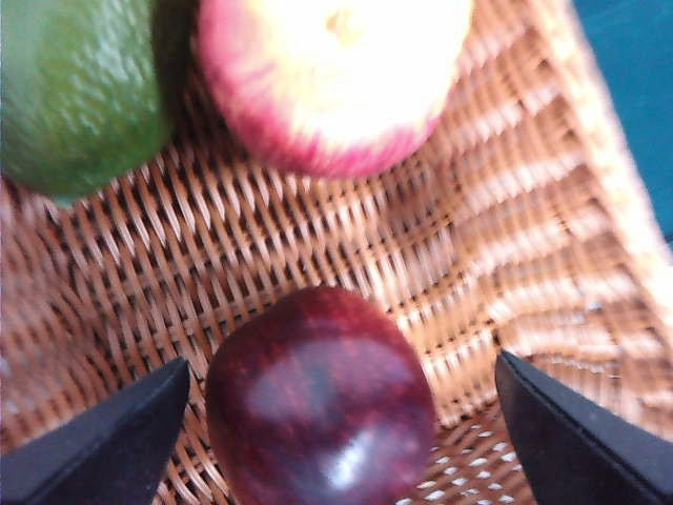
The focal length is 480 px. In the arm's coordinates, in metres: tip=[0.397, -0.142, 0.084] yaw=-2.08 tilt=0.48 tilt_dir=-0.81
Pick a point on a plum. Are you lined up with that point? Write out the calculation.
Plum: at (322, 399)
Spot straight below the gripper: (348, 367)
Error right in the picture ~ -0.008 m
Error up in the picture ~ -0.004 m
Picture right, in the arm's axes = (cos(yaw), sin(yaw)) = (cos(-2.08), sin(-2.08)) = (-0.487, -0.873)
Picture up, in the arm's axes = (-sin(yaw), cos(yaw)) = (0.873, -0.487)
Move = error right * picture right + error up * picture up = -0.008 * (-0.487, -0.873) + (-0.004) * (0.873, -0.487) = (0.000, 0.009) m
Goal = tip + move = (0.397, -0.142) + (0.000, 0.009) = (0.397, -0.133) m
Distance to move = sqrt(0.000**2 + 0.009**2) = 0.009 m
Lined up (within 0.02 m)? 0.009 < 0.02, so yes
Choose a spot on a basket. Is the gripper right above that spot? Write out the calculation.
Basket: at (526, 264)
Spot straight below the gripper: (348, 367)
Error right in the picture ~ 0.066 m
Error up in the picture ~ 0.029 m
Picture right, in the arm's axes = (cos(yaw), sin(yaw)) = (cos(-2.08), sin(-2.08)) = (-0.487, -0.873)
Picture up, in the arm's axes = (-sin(yaw), cos(yaw)) = (0.873, -0.487)
Move = error right * picture right + error up * picture up = 0.066 * (-0.487, -0.873) + 0.029 * (0.873, -0.487) = (-0.007, -0.072) m
Goal = tip + move = (0.397, -0.142) + (-0.007, -0.072) = (0.390, -0.214) m
Distance to move = sqrt((-0.007)**2 + (-0.072)**2) = 0.072 m
Lined up (within 0.02 m)? 0.072 >= 0.02, so no
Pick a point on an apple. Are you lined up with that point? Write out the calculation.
Apple: at (332, 80)
Spot straight below the gripper: (348, 367)
Error right in the picture ~ -0.006 m
Error up in the picture ~ 0.068 m
Picture right, in the arm's axes = (cos(yaw), sin(yaw)) = (cos(-2.08), sin(-2.08)) = (-0.487, -0.873)
Picture up, in the arm's axes = (-sin(yaw), cos(yaw)) = (0.873, -0.487)
Move = error right * picture right + error up * picture up = -0.006 * (-0.487, -0.873) + 0.068 * (0.873, -0.487) = (0.062, -0.028) m
Goal = tip + move = (0.397, -0.142) + (0.062, -0.028) = (0.459, -0.170) m
Distance to move = sqrt(0.062**2 + (-0.028)**2) = 0.068 m
Lined up (within 0.02 m)? 0.068 >= 0.02, so no
